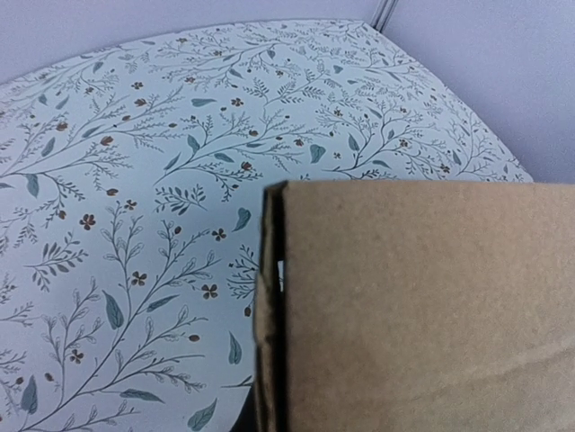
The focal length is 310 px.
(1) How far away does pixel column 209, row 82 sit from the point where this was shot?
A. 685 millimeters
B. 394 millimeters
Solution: B
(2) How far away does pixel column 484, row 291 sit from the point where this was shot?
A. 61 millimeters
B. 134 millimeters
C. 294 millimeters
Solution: A
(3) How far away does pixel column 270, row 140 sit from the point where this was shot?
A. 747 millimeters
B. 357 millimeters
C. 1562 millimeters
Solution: B
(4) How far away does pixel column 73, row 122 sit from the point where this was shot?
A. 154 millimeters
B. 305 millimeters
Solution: B
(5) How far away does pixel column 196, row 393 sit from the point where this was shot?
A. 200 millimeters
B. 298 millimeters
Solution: A
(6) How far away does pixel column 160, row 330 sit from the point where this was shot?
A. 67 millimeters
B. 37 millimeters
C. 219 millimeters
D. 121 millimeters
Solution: C
